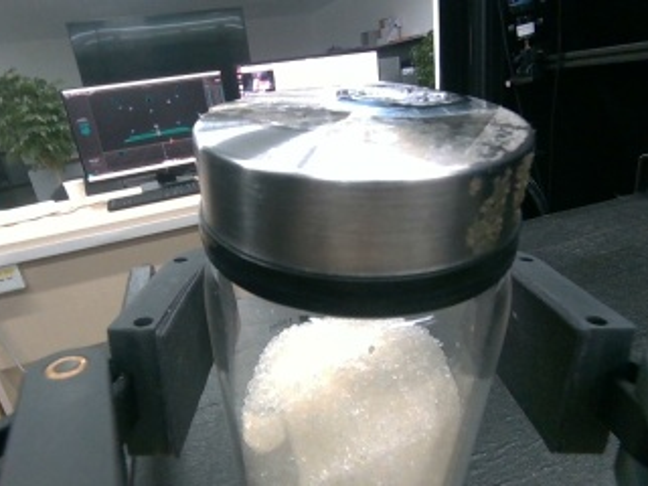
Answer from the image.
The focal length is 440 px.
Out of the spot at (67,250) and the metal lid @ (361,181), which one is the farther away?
That would be the spot at (67,250).
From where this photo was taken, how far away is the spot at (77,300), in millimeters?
Somewhere near 1299 mm.
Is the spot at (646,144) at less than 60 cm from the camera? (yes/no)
No
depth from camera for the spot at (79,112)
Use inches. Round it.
It's 66 in away.
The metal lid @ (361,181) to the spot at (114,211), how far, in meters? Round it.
Approximately 1.57 m.
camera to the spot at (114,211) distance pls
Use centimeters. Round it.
Roughly 145 cm from the viewpoint.
